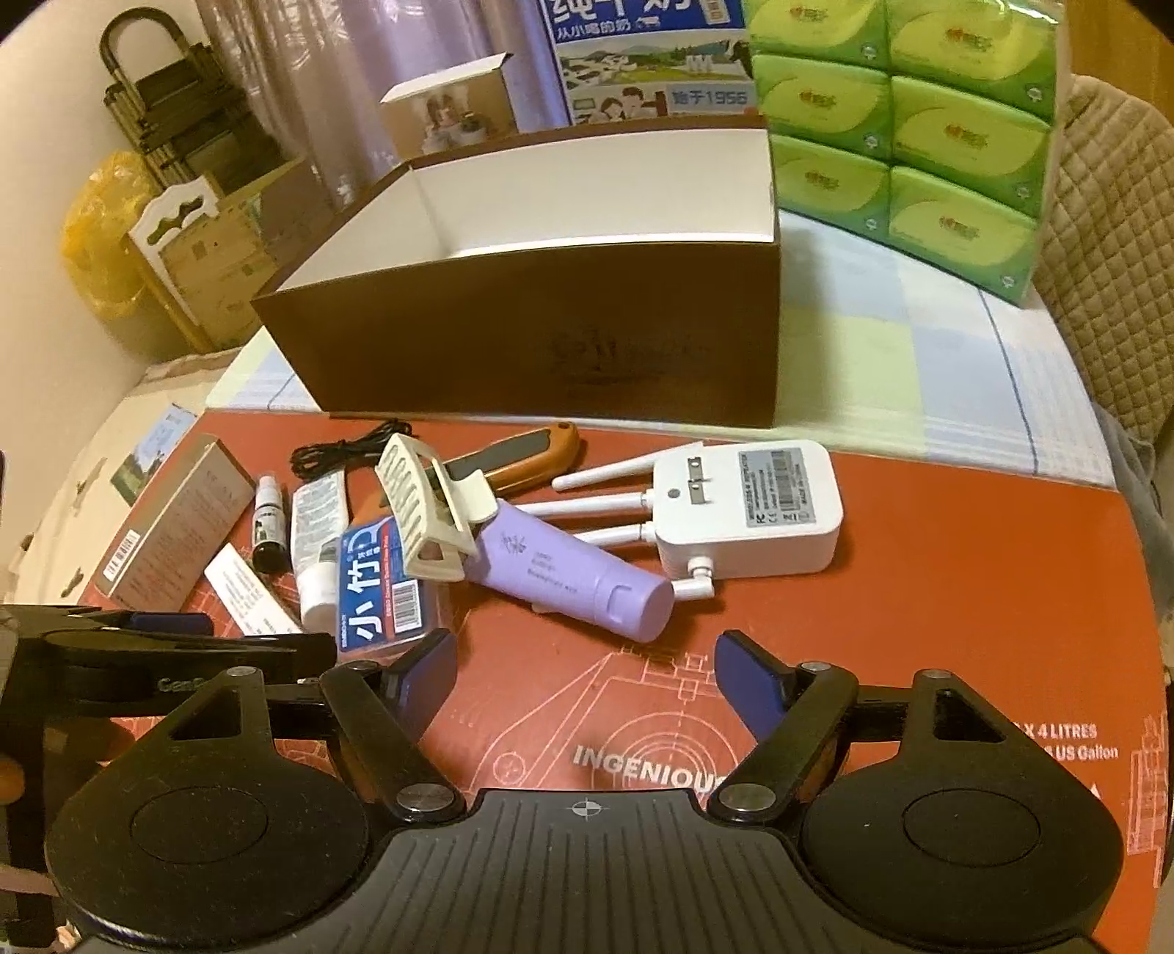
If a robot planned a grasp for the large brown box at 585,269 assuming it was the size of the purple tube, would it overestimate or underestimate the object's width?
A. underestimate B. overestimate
A
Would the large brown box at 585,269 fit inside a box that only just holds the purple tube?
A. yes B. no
B
